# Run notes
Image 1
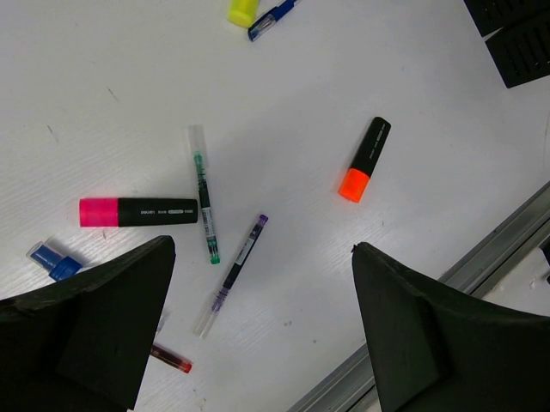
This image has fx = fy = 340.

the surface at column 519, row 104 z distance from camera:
0.480 m
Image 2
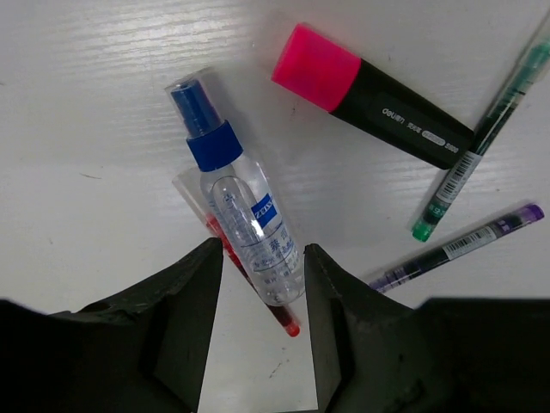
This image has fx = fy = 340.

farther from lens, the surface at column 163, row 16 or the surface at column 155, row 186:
The surface at column 155, row 186
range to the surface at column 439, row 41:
0.154 m
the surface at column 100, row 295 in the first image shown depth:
0.089 m
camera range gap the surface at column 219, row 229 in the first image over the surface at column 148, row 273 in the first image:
0.230 m
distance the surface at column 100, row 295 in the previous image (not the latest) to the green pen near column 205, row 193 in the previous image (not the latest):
0.254 m
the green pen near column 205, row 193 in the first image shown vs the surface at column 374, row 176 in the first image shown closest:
The green pen near column 205, row 193 in the first image shown
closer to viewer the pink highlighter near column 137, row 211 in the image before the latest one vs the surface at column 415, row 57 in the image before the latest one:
The pink highlighter near column 137, row 211 in the image before the latest one
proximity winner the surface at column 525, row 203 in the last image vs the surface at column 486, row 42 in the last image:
The surface at column 486, row 42 in the last image
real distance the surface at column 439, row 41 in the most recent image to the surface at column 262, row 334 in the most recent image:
0.214 m
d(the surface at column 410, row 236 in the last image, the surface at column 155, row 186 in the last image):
0.155 m
